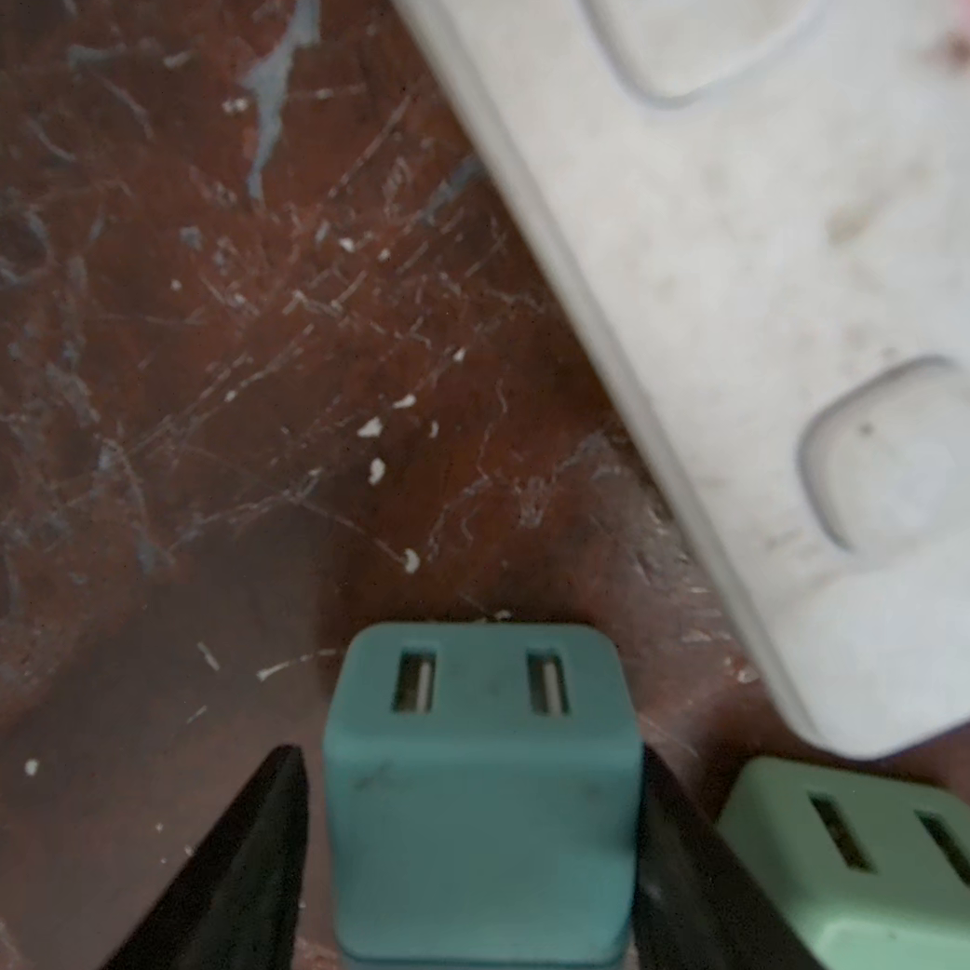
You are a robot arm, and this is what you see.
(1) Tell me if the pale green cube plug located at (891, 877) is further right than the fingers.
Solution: yes
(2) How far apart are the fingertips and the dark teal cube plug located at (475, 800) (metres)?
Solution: 0.023
